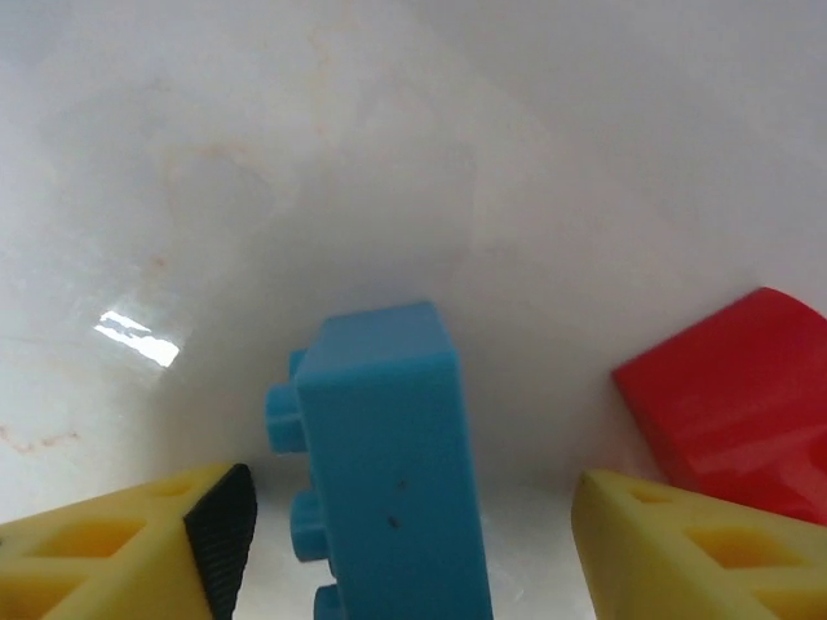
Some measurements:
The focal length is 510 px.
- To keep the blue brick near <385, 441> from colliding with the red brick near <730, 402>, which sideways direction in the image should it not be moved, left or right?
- right
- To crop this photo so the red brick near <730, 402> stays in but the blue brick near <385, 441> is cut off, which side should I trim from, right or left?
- left
